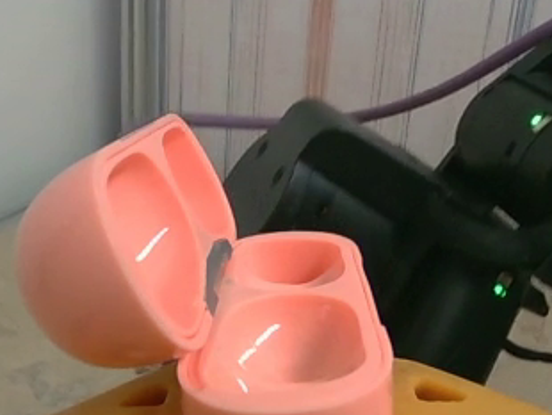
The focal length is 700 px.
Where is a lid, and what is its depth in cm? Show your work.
Location: (120, 234)
Endpoints: (82, 159), (179, 354)
Span in the image = sqrt((179 - 82)**2 + (354 - 159)**2) = 218 px
Actual span ~ 2.3 cm
Depth = focal length * actual span / span in the image = 700 * 2.3 / 218 = 7.4 cm
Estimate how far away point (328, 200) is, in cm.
23.0
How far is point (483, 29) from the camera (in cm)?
74.7
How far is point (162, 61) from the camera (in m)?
0.931
